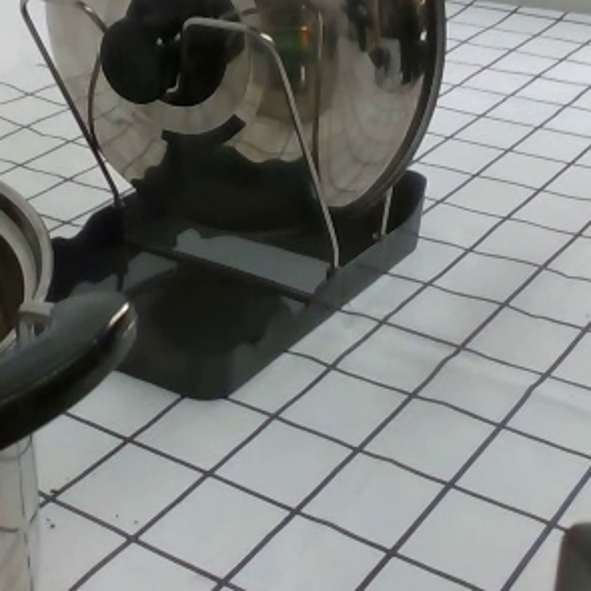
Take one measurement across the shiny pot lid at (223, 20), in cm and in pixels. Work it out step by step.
Physical size ≈ 18.3 cm
Edges: (47, 20), (443, 20)
Size in pixels = 443 − 47 = 396 px
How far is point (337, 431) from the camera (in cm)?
50.4
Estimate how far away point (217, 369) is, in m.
0.517
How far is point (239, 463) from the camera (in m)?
0.483
